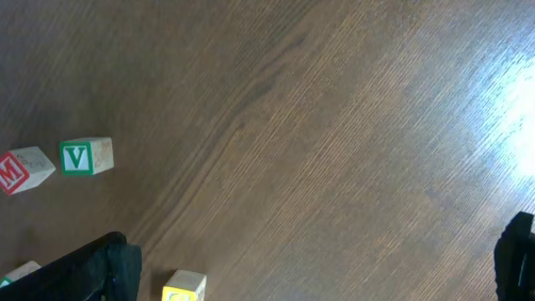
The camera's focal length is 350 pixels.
<question>If the picture were flipped upside down, would the green-faced cube at x=85, y=153 be below the small block at x=185, y=287?</question>
<answer>Yes</answer>
<question>If each half of the frame held a separate inventory, which half's inventory, left or right, would contain the red-faced cube at x=23, y=167?</question>
<answer>Left</answer>
<question>In the camera view, does sliding the small block at x=185, y=287 away from the green-faced cube at x=85, y=153 mean moving it left or right?</question>
<answer>Right</answer>
<question>Cropping steadily from the left border, which object starts losing pixels first: the small block at x=185, y=287 or the green-faced cube at x=85, y=153?</question>
<answer>The green-faced cube</answer>
<question>If you pull the red-faced cube at x=23, y=167 toward the centre of the photo, on which side of it are you, right or left?</question>
<answer>Right</answer>
